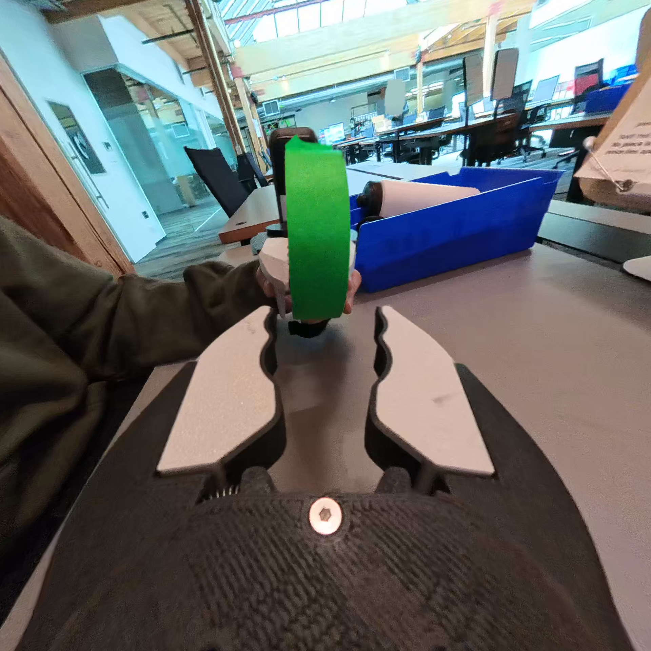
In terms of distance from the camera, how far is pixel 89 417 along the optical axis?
0.31 metres

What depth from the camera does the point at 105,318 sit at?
0.33 m

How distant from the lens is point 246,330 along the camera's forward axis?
4.21 inches

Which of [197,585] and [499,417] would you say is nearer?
[197,585]

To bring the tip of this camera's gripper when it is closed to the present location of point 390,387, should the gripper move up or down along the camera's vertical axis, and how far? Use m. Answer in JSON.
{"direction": "down", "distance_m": 0.026}

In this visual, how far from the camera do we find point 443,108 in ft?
13.42

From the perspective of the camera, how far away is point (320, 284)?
0.393 feet

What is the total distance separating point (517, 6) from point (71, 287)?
764.2 cm

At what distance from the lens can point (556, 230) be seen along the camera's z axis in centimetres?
44.9

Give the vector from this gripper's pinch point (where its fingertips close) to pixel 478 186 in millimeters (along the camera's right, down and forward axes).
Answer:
(280, -245, 355)

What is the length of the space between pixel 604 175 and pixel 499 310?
158 millimetres

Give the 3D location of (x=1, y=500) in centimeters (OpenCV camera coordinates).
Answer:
(-25.4, 13.7, 21.4)

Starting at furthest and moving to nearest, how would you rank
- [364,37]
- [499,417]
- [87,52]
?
[364,37] > [87,52] > [499,417]

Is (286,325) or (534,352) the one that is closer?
(534,352)

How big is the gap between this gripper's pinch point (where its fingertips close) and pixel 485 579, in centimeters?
11.5

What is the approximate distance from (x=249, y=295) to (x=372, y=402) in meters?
0.29

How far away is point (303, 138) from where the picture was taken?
0.24m

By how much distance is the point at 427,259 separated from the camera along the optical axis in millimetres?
384

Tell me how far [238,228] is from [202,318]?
0.52 m

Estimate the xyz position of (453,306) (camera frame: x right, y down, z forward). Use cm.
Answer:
(15.6, -2.3, 33.3)

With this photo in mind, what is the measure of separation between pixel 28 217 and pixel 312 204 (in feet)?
2.89

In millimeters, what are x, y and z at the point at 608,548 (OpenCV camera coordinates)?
(141, 111, 136)

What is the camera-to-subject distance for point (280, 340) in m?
0.35

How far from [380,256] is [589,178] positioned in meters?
0.22

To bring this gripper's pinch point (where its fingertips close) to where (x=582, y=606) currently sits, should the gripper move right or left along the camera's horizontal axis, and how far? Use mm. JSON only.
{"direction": "right", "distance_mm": 40}

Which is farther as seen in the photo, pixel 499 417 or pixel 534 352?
pixel 534 352

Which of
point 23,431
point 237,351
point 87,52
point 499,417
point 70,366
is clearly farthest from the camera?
point 87,52
